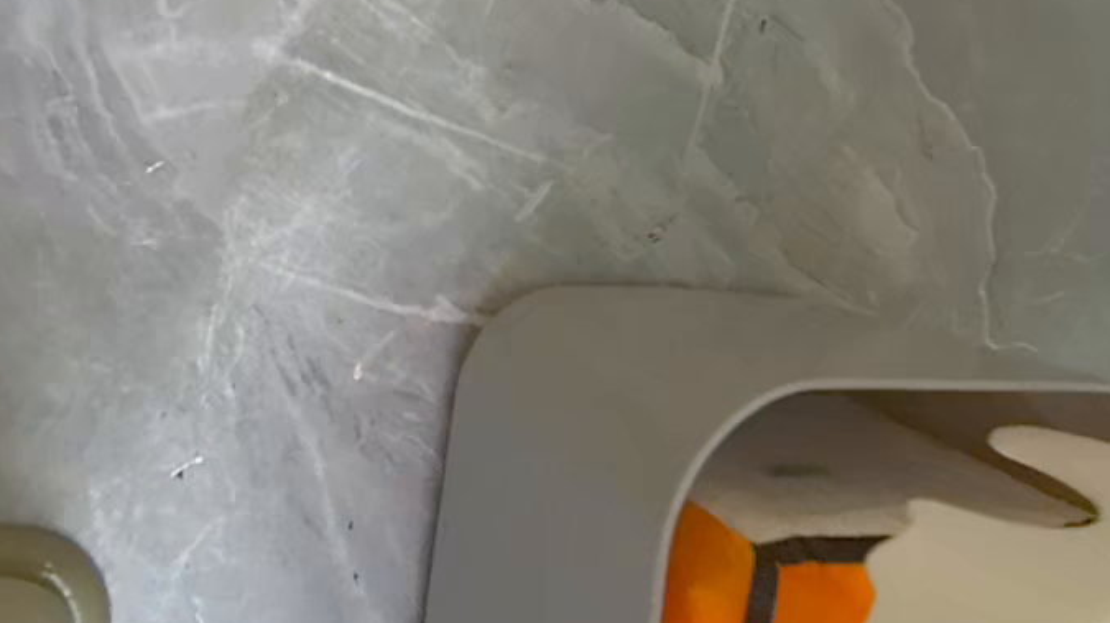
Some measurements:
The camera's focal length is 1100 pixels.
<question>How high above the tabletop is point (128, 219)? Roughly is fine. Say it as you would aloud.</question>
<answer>Zero centimetres.</answer>
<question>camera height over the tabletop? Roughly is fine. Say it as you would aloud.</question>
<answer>Twenty-two centimetres.</answer>
